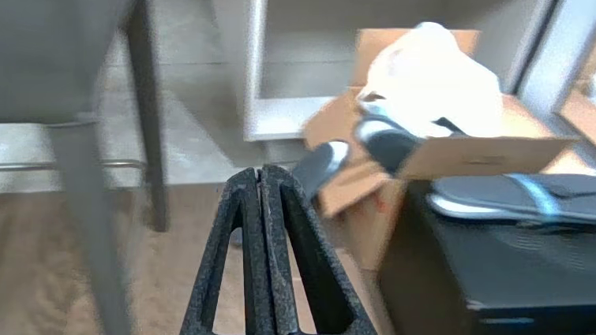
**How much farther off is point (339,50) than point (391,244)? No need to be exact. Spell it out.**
Forty-nine centimetres

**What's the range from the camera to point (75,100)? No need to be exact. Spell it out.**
Thirty-six centimetres

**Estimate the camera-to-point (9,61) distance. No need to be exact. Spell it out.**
Thirty-four centimetres

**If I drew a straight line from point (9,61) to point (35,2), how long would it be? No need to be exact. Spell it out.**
Five centimetres

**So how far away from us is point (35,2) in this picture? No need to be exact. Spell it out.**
Thirty-two centimetres

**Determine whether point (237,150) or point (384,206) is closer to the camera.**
Point (384,206)

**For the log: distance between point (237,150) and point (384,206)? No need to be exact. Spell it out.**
Forty-eight centimetres

